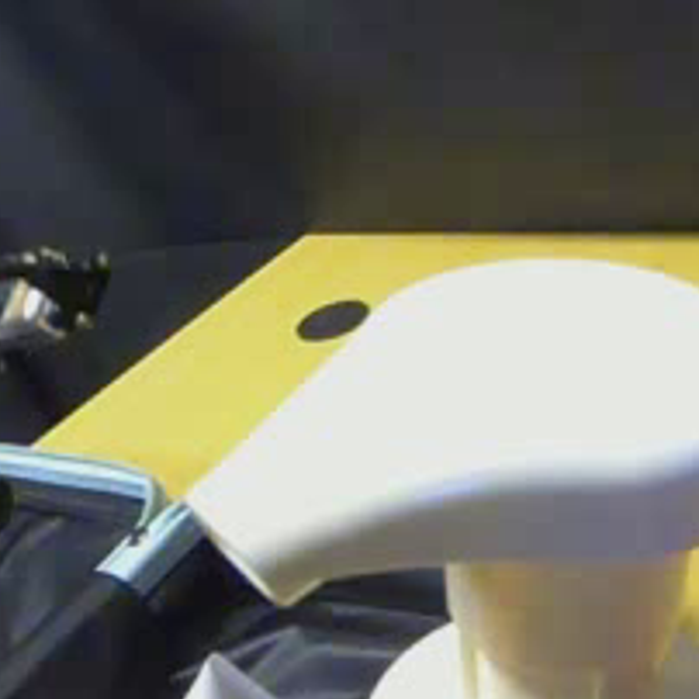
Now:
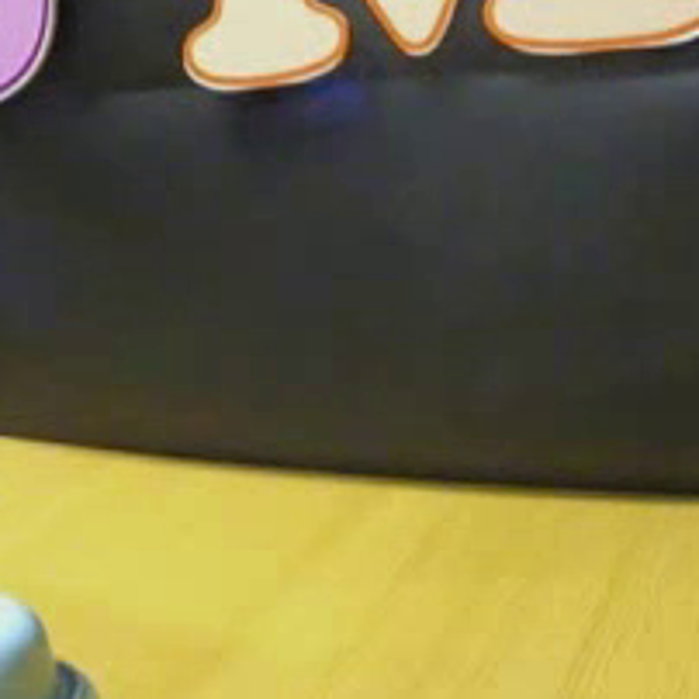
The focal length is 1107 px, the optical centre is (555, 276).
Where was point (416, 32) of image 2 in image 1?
out of view
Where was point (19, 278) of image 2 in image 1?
[398, 51]
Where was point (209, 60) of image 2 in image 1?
out of view
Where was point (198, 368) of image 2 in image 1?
[635, 130]
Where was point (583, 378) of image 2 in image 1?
out of view
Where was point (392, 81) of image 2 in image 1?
out of view
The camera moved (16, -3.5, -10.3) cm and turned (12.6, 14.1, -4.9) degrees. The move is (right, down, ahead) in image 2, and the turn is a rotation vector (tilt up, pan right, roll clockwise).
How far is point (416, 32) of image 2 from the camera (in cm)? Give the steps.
Match in image 1: out of view, so can't triangulate
Depth by eye ≈ 78.2 cm
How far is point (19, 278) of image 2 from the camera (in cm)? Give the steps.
Match in image 1: (398, 51)
Lens distortion: too large to triangulate
Depth by eye ≈ 88.5 cm
